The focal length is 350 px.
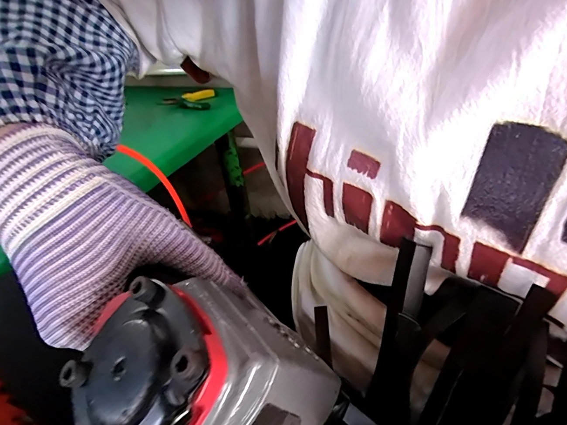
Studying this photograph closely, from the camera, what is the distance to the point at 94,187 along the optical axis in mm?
157

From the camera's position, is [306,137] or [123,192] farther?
[306,137]

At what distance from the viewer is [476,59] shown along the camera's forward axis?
14.1 centimetres

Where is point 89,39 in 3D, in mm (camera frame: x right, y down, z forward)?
(-124, -110, 223)

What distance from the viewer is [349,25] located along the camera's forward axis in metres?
0.171

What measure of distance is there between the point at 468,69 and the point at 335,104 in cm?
6.6

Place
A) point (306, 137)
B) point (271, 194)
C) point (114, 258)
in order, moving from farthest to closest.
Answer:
point (271, 194)
point (306, 137)
point (114, 258)

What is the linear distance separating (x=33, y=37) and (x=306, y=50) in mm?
152

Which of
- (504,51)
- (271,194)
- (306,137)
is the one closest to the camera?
(504,51)

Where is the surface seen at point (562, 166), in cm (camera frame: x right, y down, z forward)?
(10.4, -1.7, 13.1)

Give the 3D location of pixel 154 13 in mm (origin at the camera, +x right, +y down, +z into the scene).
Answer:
(-99, -152, 268)

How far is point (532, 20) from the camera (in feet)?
0.398

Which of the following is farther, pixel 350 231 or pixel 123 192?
pixel 350 231

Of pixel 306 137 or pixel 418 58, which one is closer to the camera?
pixel 418 58

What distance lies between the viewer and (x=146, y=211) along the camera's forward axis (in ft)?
0.541

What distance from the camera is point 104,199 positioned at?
0.156 meters

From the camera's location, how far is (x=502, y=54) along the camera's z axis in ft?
0.422

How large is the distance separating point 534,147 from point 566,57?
3.2cm

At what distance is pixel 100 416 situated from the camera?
10.0cm

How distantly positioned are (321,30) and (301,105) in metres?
0.040

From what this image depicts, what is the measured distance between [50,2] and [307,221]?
0.678 ft

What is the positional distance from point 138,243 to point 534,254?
0.557 ft

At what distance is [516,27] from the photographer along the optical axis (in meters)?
0.127
